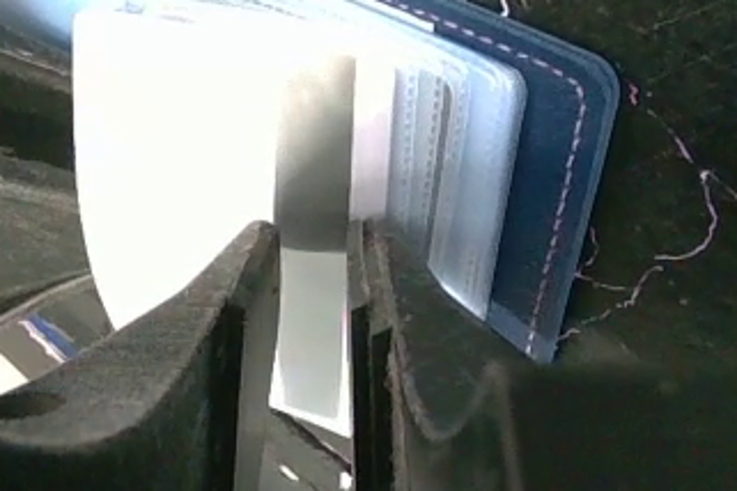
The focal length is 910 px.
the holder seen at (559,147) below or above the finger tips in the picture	above
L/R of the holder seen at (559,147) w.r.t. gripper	right
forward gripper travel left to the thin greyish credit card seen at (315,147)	0.9 cm
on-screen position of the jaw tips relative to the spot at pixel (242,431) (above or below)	above
